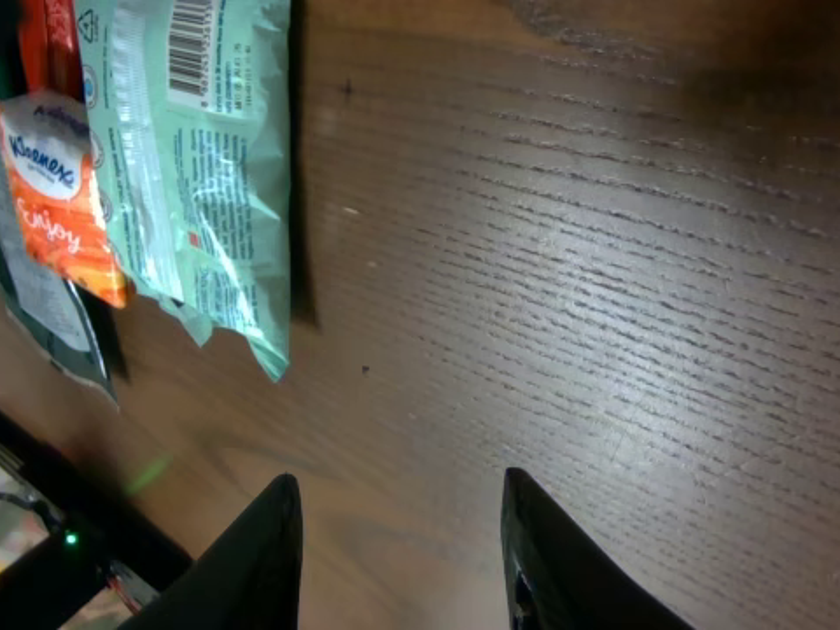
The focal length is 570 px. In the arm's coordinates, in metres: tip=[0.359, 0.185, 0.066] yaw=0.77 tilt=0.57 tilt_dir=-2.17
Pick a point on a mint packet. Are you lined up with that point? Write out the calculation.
Mint packet: pixel (184, 58)
Going straight down, the gripper lands at: (550, 317)
Gap right in the image ≈ -0.101 m
Gap up in the image ≈ 0.060 m
Image right, in the arm's axes = (cos(yaw), sin(yaw)) = (cos(0.77), sin(0.77)) = (0.718, 0.696)
Image up, in the arm's axes = (-sin(yaw), cos(yaw)) = (-0.696, 0.718)
Move = gap right · image right + gap up · image up = -0.101 · (0.718, 0.696) + 0.060 · (-0.696, 0.718) = (-0.114, -0.027) m
New position = tip + move = (0.359, 0.185) + (-0.114, -0.027) = (0.245, 0.158) m
Length of the move = √((-0.114)² + (-0.027)²) = 0.117 m
Lined up (within 0.02 m)? 0.117 ≥ 0.02, so no
